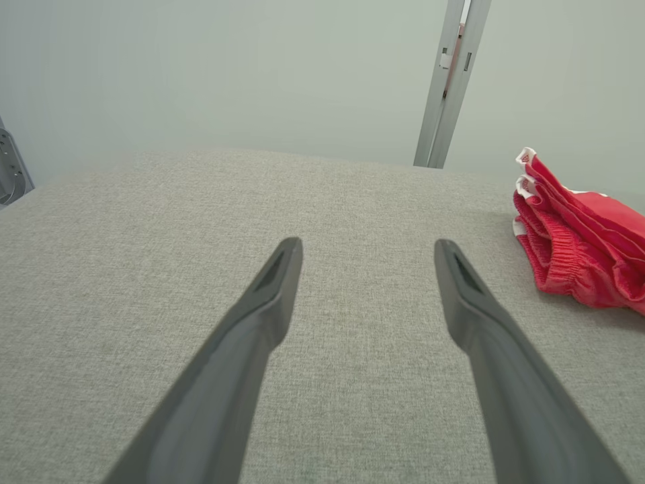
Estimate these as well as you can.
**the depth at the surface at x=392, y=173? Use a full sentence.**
The camera depth at the surface at x=392, y=173 is 42.6 centimeters.

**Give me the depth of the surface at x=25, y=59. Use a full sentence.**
From the viewpoint of this photo, the surface at x=25, y=59 is 72.3 centimeters away.

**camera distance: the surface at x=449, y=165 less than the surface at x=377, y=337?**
no

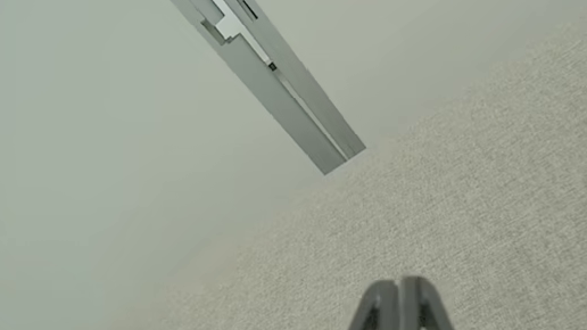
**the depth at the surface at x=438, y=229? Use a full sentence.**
The camera depth at the surface at x=438, y=229 is 29.8 centimeters.

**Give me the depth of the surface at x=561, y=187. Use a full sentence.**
From the viewpoint of this photo, the surface at x=561, y=187 is 25.9 centimeters away.

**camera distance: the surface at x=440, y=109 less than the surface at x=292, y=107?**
yes

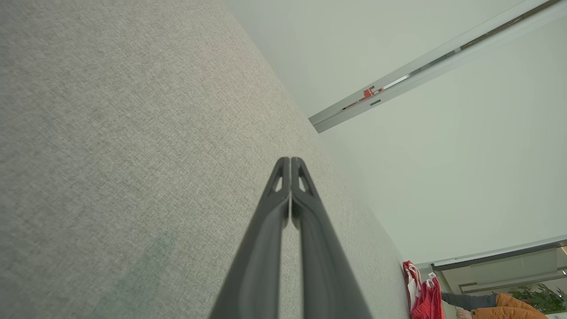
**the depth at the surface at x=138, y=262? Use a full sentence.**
The camera depth at the surface at x=138, y=262 is 13.0 centimeters.

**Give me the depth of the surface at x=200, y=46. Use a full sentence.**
From the viewpoint of this photo, the surface at x=200, y=46 is 25.2 centimeters away.

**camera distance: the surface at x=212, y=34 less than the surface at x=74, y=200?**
no

